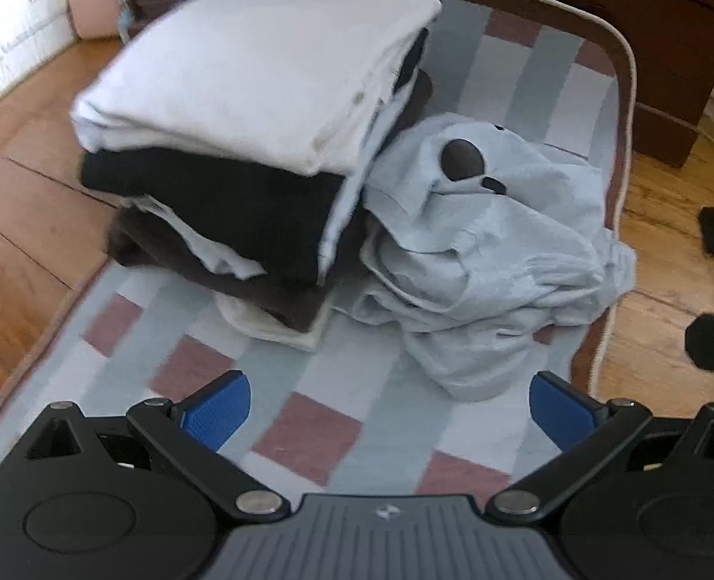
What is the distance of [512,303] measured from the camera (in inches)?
12.09

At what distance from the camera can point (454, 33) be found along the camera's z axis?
0.468m

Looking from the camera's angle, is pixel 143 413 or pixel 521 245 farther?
pixel 521 245

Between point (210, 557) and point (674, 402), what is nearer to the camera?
point (210, 557)

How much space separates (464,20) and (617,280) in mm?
351

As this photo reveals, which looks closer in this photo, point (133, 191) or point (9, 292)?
point (133, 191)

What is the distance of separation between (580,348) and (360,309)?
0.694ft

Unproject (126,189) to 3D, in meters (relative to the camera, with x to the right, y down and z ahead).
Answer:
(-0.194, -0.082, 0.327)

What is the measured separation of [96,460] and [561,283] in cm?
32.2

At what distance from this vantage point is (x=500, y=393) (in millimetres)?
354

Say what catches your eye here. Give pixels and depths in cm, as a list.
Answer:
- crumpled pale grey garment [492,275]: 30.6 cm
- striped rug [316,433]: 34.7 cm
- wooden floor [669,322]: 38.6 cm

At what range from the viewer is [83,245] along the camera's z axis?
0.506 meters

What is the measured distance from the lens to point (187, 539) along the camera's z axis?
0.052 meters

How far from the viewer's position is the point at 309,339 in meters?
0.377

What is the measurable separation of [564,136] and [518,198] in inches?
10.28

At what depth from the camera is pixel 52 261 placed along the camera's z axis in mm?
495

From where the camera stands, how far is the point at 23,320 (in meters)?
0.440

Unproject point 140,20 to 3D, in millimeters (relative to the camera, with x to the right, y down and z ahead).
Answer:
(-531, -637, 818)
